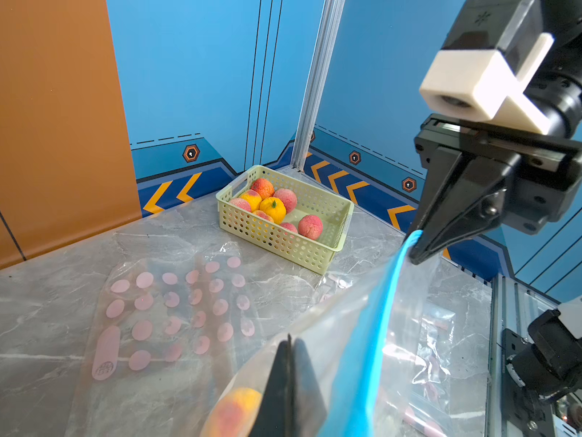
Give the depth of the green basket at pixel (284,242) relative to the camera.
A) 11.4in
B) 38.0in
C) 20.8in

C

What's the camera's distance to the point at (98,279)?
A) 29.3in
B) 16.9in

B

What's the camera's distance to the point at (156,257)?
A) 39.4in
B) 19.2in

B

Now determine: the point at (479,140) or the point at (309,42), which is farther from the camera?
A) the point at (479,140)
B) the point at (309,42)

B

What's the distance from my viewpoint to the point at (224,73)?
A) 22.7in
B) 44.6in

A

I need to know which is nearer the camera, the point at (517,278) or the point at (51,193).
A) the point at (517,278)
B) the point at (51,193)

B

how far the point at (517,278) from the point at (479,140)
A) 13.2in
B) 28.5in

B

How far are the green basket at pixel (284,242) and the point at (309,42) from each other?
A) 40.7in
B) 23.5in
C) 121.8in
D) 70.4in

B

